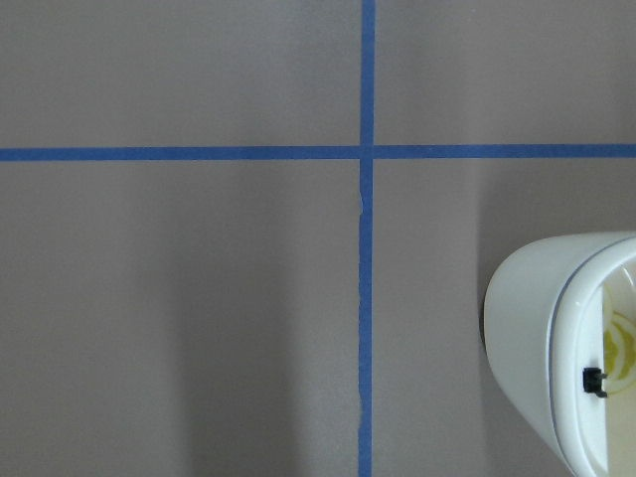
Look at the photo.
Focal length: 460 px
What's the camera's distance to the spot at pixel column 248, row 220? 34.6 centimetres.
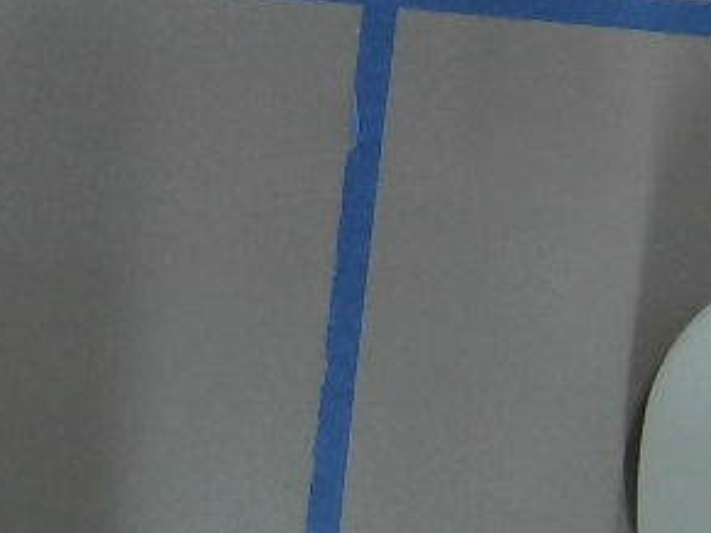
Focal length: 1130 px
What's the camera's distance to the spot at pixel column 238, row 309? 32.6 centimetres.
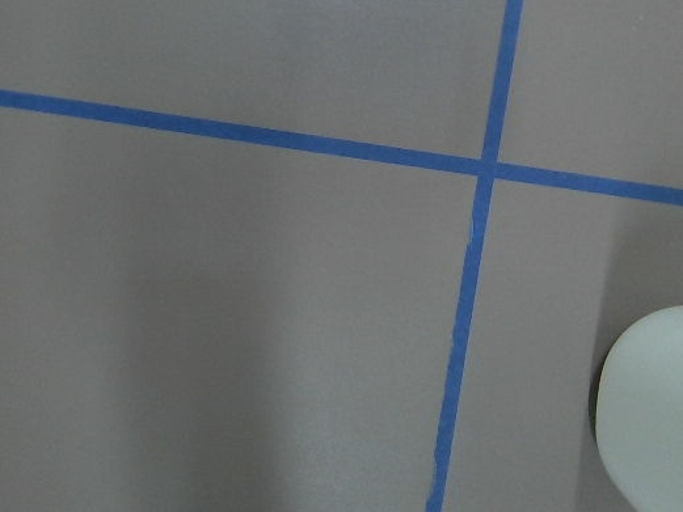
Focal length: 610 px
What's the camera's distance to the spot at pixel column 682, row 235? 37.1 centimetres.
